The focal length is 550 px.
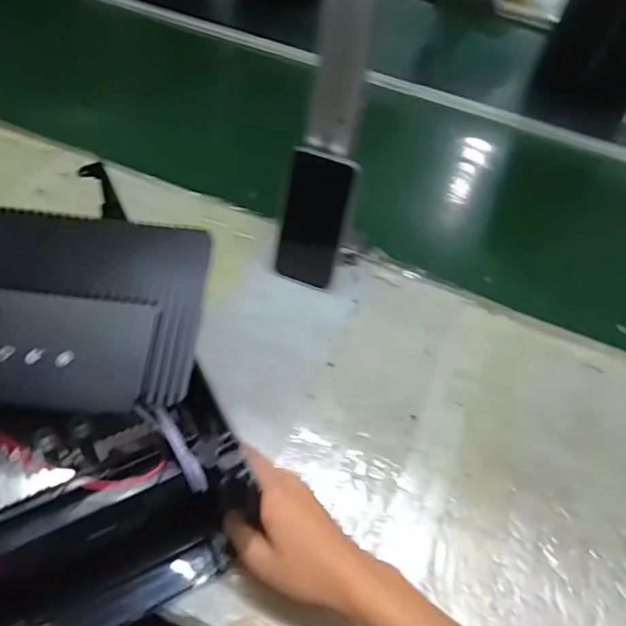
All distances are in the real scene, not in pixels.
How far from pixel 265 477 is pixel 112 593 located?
0.147m

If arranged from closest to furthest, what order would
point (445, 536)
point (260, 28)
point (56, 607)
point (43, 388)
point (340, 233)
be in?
point (43, 388) < point (56, 607) < point (445, 536) < point (340, 233) < point (260, 28)

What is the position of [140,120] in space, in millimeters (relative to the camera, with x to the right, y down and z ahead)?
(-390, -435, 1231)

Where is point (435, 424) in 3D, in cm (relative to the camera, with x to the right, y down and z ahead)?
(11.5, 10.6, 51.6)

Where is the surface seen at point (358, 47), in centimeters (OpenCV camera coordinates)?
(3.8, -22.1, 45.6)

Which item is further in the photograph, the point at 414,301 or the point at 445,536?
the point at 414,301

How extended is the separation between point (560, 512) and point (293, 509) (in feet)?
0.828

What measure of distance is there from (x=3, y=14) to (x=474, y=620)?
2.385 metres

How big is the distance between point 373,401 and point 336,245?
16.6 centimetres

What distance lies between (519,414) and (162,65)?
1026mm

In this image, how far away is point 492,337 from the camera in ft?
1.919

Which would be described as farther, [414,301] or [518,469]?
[414,301]

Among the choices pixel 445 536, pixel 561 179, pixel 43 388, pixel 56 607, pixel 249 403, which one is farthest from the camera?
pixel 561 179

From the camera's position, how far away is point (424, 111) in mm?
963

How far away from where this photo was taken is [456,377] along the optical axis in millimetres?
547

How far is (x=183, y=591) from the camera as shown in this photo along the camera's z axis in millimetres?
411

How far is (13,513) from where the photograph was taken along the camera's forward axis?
335 millimetres

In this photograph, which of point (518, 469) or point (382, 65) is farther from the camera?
point (382, 65)

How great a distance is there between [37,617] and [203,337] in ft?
0.871

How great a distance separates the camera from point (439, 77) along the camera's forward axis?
50.66 inches

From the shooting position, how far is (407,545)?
450 mm

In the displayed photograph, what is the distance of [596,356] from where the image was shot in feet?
1.924

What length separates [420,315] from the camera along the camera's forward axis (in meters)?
0.585
